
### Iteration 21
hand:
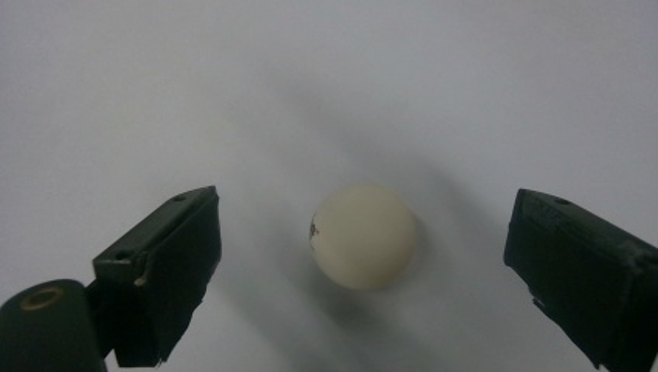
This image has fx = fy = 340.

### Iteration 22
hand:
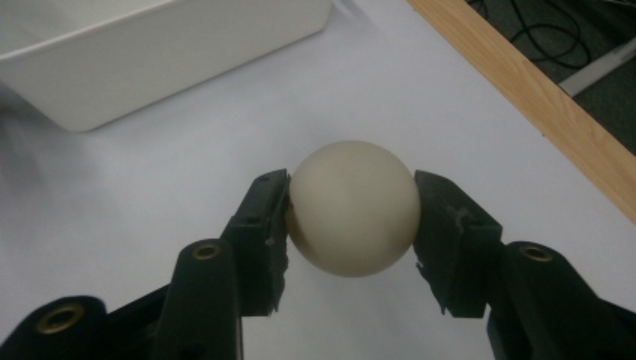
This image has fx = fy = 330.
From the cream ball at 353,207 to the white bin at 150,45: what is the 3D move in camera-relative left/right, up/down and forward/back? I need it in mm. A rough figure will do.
128 left; 103 up; 142 forward
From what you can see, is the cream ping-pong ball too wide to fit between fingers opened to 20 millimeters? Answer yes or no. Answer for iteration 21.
yes
